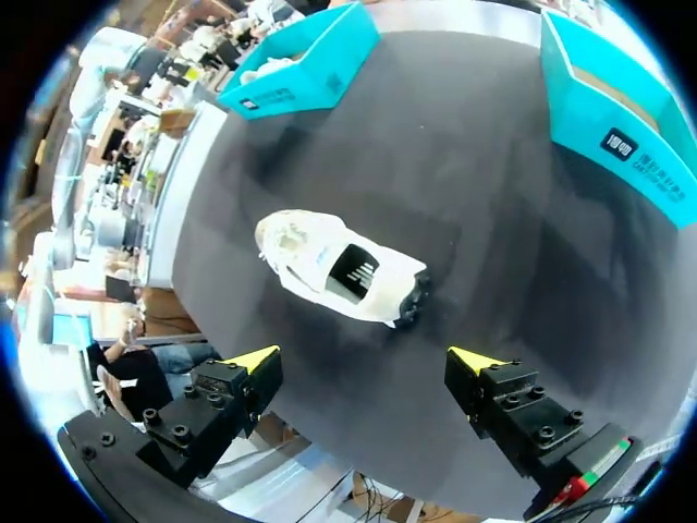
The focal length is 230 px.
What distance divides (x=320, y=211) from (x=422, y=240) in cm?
17.9

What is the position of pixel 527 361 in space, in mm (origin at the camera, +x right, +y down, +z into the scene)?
(215, 122, 226)

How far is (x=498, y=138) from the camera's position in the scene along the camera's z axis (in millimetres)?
263

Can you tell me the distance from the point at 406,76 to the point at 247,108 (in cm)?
42.5

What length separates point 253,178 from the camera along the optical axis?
1.559ft

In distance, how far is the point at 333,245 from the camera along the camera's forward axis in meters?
0.252

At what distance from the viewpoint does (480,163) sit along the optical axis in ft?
0.900

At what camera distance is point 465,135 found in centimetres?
28.5

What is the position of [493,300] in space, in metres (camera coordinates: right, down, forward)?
(0.165, 0.041, 0.257)

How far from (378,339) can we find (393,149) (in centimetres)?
29.4

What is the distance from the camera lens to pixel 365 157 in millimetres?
352

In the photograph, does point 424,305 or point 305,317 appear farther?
point 305,317

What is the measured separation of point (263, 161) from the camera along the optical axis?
0.468 metres

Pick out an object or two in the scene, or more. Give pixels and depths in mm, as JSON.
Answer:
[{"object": "shoe", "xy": [343, 274], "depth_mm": 291}]

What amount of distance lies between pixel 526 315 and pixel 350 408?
0.298 metres

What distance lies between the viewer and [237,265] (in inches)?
18.32

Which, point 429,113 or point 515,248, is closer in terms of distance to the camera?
point 515,248
